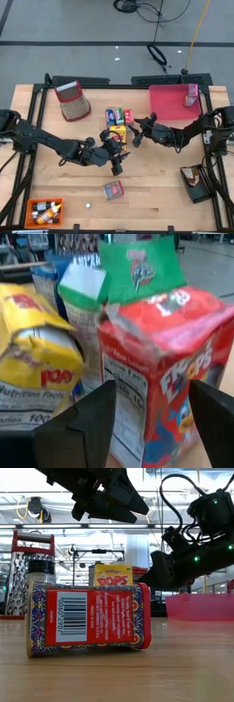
**How far must the end effector travel sideways and vertically to aim directly at the red box at column 173, row 357?
A. 0.6 cm right, 2.5 cm down
B. 0.6 cm right, 2.5 cm up**
B

